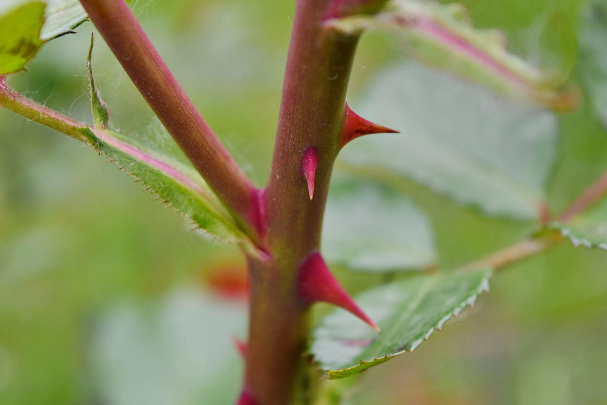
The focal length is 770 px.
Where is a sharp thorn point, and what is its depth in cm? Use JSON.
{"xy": [326, 288], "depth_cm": 8.0}
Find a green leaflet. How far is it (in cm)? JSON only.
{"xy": [458, 141], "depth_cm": 13.0}
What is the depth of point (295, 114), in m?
0.070
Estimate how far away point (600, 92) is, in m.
0.122
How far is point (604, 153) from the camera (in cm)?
14.3
